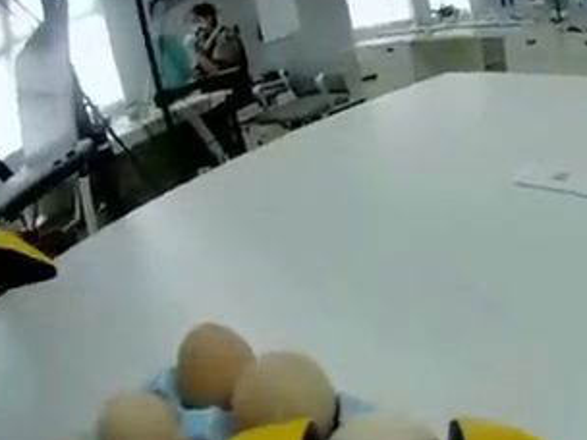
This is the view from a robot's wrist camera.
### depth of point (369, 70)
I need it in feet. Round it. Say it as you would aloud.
eleven feet

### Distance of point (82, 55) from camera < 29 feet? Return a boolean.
true

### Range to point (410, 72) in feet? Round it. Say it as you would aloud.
ten feet

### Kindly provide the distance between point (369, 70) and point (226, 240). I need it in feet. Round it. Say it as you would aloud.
eleven feet

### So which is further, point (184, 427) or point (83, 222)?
point (83, 222)

